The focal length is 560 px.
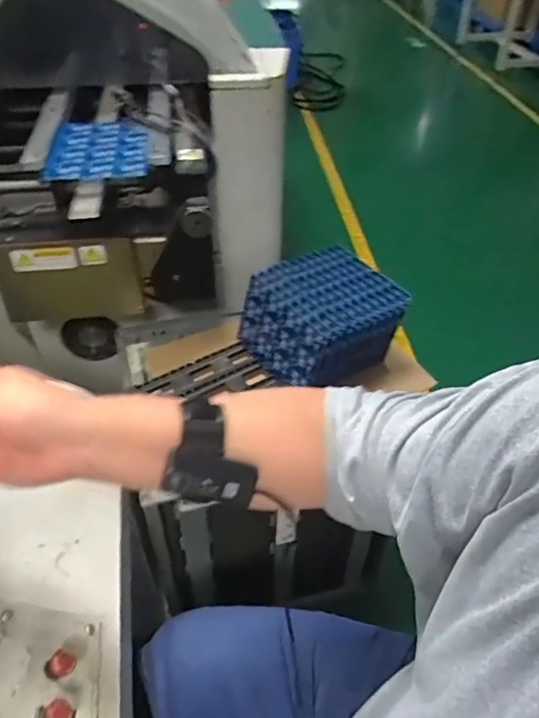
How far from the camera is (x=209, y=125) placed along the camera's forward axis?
3.400 feet

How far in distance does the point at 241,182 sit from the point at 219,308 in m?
0.272

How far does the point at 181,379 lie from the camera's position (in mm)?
946

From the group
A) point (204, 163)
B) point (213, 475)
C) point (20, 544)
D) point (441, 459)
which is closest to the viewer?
point (441, 459)

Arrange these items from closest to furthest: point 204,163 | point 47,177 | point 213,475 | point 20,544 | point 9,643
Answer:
point 213,475
point 9,643
point 20,544
point 47,177
point 204,163

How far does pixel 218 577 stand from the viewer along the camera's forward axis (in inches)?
41.92

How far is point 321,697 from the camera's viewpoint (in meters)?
0.574

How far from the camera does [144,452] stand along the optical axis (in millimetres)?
430

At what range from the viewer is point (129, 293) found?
40.02 inches

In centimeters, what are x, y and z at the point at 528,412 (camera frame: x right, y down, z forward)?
(14.6, 3.0, 31.7)

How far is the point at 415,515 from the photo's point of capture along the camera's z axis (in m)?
0.377

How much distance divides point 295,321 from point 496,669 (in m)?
0.627

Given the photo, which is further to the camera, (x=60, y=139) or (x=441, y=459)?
(x=60, y=139)

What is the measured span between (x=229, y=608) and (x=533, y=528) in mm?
529

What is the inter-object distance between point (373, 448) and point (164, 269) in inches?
24.87

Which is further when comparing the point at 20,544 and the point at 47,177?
the point at 47,177

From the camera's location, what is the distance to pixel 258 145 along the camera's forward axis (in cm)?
108.0

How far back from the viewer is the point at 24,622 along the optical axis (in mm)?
531

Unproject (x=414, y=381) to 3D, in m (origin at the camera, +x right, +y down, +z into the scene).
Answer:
(0.253, 0.039, 0.979)

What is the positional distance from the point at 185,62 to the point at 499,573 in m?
1.101

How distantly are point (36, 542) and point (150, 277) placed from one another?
52.5cm

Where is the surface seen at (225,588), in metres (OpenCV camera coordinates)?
(-0.085, 0.443, 1.083)
